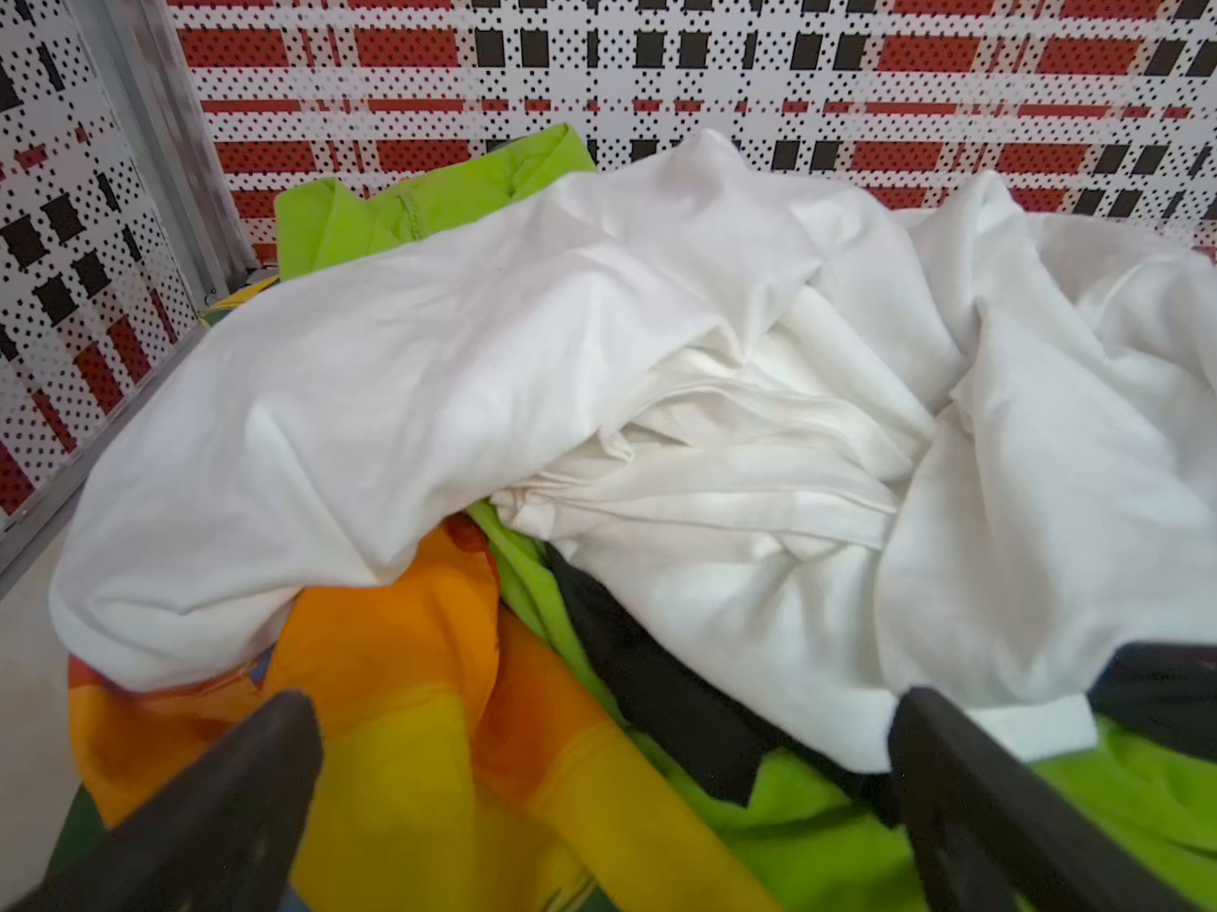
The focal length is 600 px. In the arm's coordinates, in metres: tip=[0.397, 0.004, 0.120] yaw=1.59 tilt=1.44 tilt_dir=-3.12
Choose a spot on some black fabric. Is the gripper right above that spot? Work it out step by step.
Black fabric: at (718, 738)
Where the gripper would land: (597, 880)
Gap right in the picture ≈ 0.033 m
Gap up in the picture ≈ 0.032 m
Picture right, in the arm's axes = (cos(yaw), sin(yaw)) = (cos(1.59), sin(1.59)) = (-0.019, 1.000)
Picture up, in the arm's axes = (-sin(yaw), cos(yaw)) = (-1.000, -0.019)
Move = gap right × picture right + gap up × picture up = 0.033 × (-0.019, 1.000) + 0.032 × (-1.000, -0.019) = (-0.033, 0.032) m
New position = tip + move = (0.397, 0.004) + (-0.033, 0.032) = (0.364, 0.036) m
Distance to move = √((-0.033)² + 0.032²) = 0.046 m
Lined up (within 0.02 m)? 0.046 ≥ 0.02, so no
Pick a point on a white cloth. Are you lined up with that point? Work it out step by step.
White cloth: at (966, 447)
Where the gripper would land: (597, 880)
Gap right in the picture ≈ 0.102 m
Gap up in the picture ≈ 0.076 m
Picture right, in the arm's axes = (cos(yaw), sin(yaw)) = (cos(1.59), sin(1.59)) = (-0.019, 1.000)
Picture up, in the arm's axes = (-sin(yaw), cos(yaw)) = (-1.000, -0.019)
Move = gap right × picture right + gap up × picture up = 0.102 × (-0.019, 1.000) + 0.076 × (-1.000, -0.019) = (-0.078, 0.101) m
New position = tip + move = (0.397, 0.004) + (-0.078, 0.101) = (0.319, 0.105) m
Distance to move = √((-0.078)² + 0.101²) = 0.128 m
Lined up (within 0.02 m)? 0.128 ≥ 0.02, so no
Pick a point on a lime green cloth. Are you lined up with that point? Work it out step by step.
Lime green cloth: at (333, 229)
Where the gripper would land: (597, 880)
Gap right in the picture ≈ -0.121 m
Gap up in the picture ≈ 0.217 m
Picture right, in the arm's axes = (cos(yaw), sin(yaw)) = (cos(1.59), sin(1.59)) = (-0.019, 1.000)
Picture up, in the arm's axes = (-sin(yaw), cos(yaw)) = (-1.000, -0.019)
Move = gap right × picture right + gap up × picture up = -0.121 × (-0.019, 1.000) + 0.217 × (-1.000, -0.019) = (-0.215, -0.125) m
New position = tip + move = (0.397, 0.004) + (-0.215, -0.125) = (0.182, -0.121) m
Distance to move = √((-0.215)² + (-0.125)²) = 0.249 m
Lined up (within 0.02 m)? 0.249 ≥ 0.02, so no
